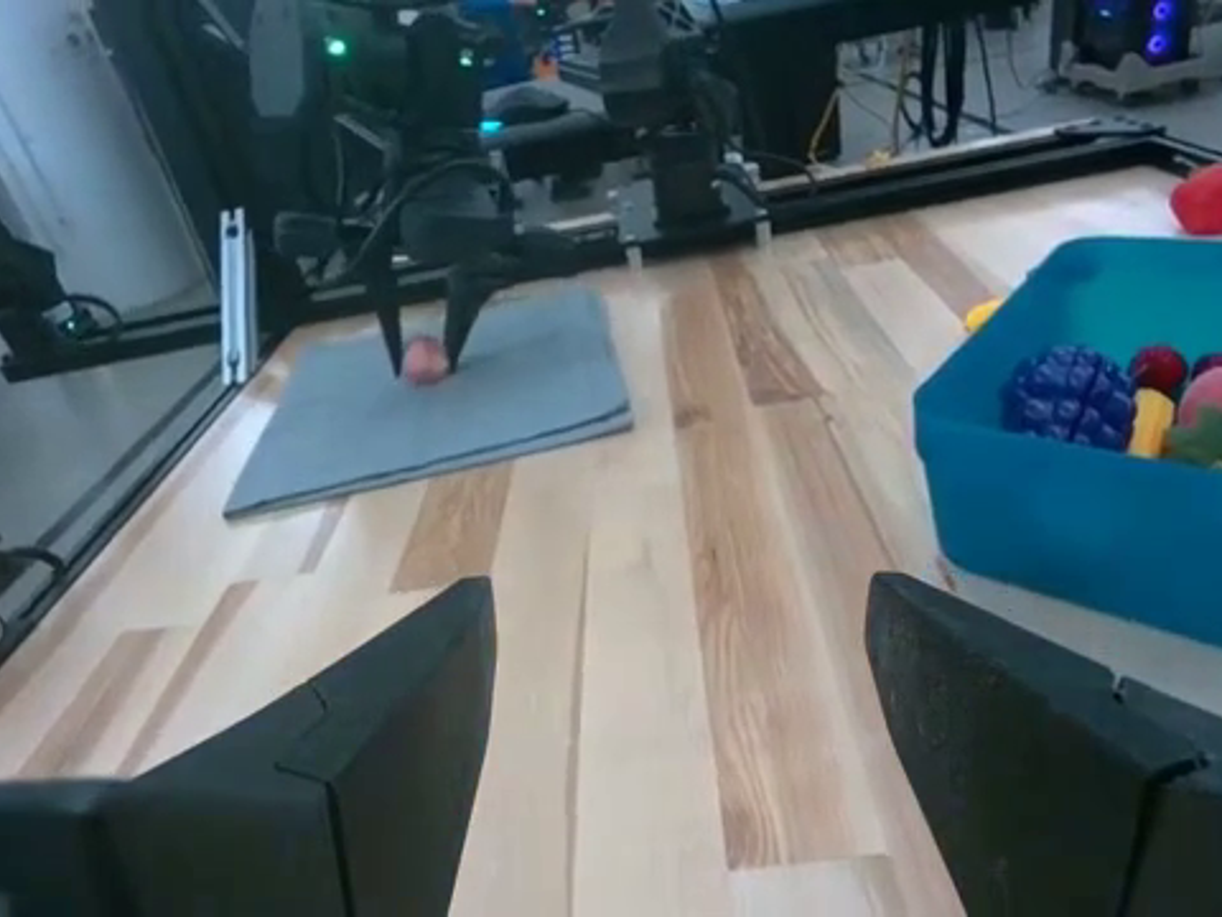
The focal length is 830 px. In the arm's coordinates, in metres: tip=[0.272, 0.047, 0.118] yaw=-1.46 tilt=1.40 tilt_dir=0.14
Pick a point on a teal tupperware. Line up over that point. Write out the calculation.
Teal tupperware: pixel (1149, 472)
Going straight down, the gripper lands: below the image
Gap right in the image ~ 0.137 m
Gap up in the image ~ 0.118 m
Image right, in the arm's axes = (cos(yaw), sin(yaw)) = (cos(-1.46), sin(-1.46)) = (0.111, -0.994)
Image up, in the arm's axes = (-sin(yaw), cos(yaw)) = (0.994, 0.111)
Move = gap right * image right + gap up * image up = 0.137 * (0.111, -0.994) + 0.118 * (0.994, 0.111) = (0.132, -0.123) m
Goal = tip + move = (0.272, 0.047) + (0.132, -0.123) = (0.404, -0.076) m
Distance to move = sqrt(0.132**2 + (-0.123)**2) = 0.180 m
Already lined up (within 0.02 m)? 0.180 >= 0.02, so no
